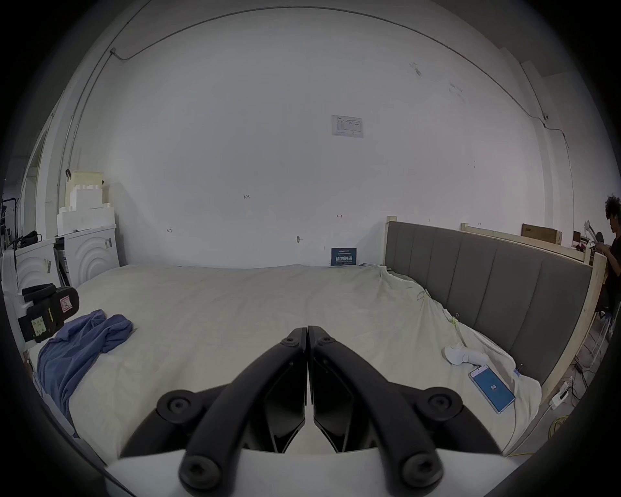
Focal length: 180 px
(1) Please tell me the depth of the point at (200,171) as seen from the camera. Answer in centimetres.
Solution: 105.1 centimetres
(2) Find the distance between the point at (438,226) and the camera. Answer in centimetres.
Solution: 125.2 centimetres
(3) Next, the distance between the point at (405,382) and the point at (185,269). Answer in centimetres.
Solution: 126.9 centimetres
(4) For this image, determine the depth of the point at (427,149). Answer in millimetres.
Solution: 1124 millimetres
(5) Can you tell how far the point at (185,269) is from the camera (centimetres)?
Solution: 102.5 centimetres
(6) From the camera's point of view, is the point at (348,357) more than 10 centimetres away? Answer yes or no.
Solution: no
